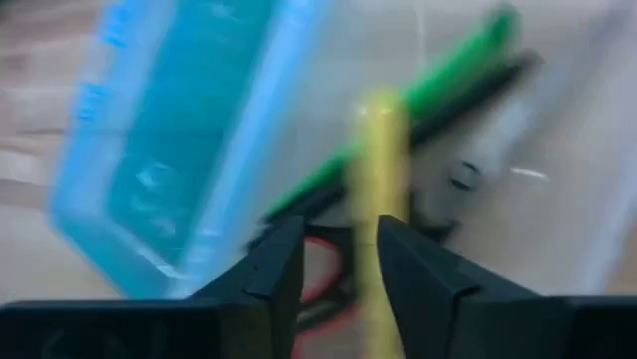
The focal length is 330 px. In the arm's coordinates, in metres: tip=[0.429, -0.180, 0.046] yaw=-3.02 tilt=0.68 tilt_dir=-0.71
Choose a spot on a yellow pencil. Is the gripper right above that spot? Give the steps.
Yellow pencil: at (378, 170)
Going straight down, the gripper lands at: (393, 230)
Gap right in the image ~ 0.003 m
Gap up in the image ~ 0.025 m
Image right, in the arm's axes = (cos(yaw), sin(yaw)) = (cos(-3.02), sin(-3.02)) = (-0.993, -0.121)
Image up, in the arm's axes = (-sin(yaw), cos(yaw)) = (0.121, -0.993)
Move = gap right * image right + gap up * image up = 0.003 * (-0.993, -0.121) + 0.025 * (0.121, -0.993) = (0.000, -0.025) m
Goal = tip + move = (0.429, -0.180) + (0.000, -0.025) = (0.429, -0.205) m
Length of the move = sqrt(0.000**2 + (-0.025)**2) = 0.025 m
Lined up (within 0.02 m)? 0.025 >= 0.02, so no
